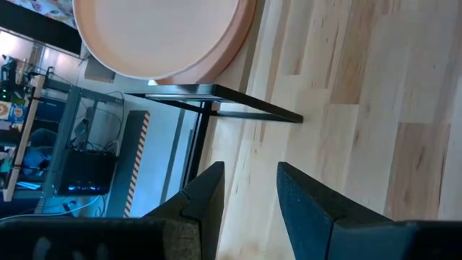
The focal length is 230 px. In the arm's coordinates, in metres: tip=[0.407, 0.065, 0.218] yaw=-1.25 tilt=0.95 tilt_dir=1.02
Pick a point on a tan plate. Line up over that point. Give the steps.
Tan plate: pixel (149, 37)
Going straight down, the gripper lands at: (373, 195)
Gap right in the picture ≈ -0.145 m
Gap up in the picture ≈ 0.167 m
Picture right, in the arm's axes = (cos(yaw), sin(yaw)) = (cos(-1.25), sin(-1.25)) = (0.315, -0.949)
Picture up, in the arm's axes = (-sin(yaw), cos(yaw)) = (0.949, 0.315)
Move = gap right × picture right + gap up × picture up = -0.145 × (0.315, -0.949) + 0.167 × (0.949, 0.315) = (0.113, 0.190) m
Target = tip + move = (0.407, 0.065) + (0.113, 0.190) = (0.520, 0.255) m
Distance to move = √(0.113² + 0.190²) = 0.221 m
Lined up already (within 0.02 m)? 0.221 ≥ 0.02, so no
